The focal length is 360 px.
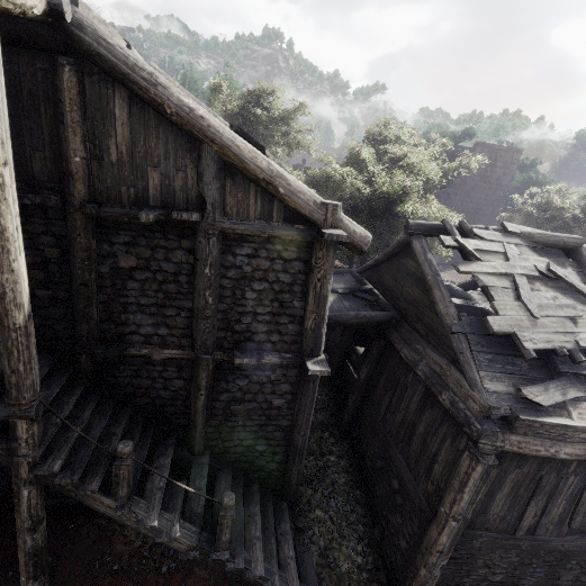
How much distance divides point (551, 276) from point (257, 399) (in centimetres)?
813

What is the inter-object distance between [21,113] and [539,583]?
1469cm

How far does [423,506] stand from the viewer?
8.22 meters

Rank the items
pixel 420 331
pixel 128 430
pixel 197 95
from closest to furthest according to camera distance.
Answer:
pixel 128 430, pixel 420 331, pixel 197 95

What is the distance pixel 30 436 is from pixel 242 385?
3.98 metres

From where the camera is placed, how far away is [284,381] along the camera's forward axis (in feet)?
27.7

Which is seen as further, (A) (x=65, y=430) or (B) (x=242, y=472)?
(B) (x=242, y=472)

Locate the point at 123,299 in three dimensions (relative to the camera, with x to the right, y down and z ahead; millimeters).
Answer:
(-3511, 135, 7241)

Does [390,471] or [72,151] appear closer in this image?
[72,151]

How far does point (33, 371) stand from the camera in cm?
523

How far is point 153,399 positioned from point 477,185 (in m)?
30.0

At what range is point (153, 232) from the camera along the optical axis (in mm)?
6908

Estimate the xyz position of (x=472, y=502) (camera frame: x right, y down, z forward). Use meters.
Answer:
(3.52, 4.12, 7.27)

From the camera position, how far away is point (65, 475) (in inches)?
229

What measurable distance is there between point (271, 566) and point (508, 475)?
5.39m

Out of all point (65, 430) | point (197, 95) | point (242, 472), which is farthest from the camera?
point (197, 95)

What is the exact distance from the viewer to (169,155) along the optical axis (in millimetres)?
6509

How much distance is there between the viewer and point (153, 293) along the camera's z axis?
7.30 meters

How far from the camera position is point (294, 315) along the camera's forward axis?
798 cm

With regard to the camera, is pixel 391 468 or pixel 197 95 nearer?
pixel 391 468

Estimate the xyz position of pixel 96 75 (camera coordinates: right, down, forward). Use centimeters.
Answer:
(-331, -364, 588)

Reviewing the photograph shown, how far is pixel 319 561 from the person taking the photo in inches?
354

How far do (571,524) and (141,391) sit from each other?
32.5ft
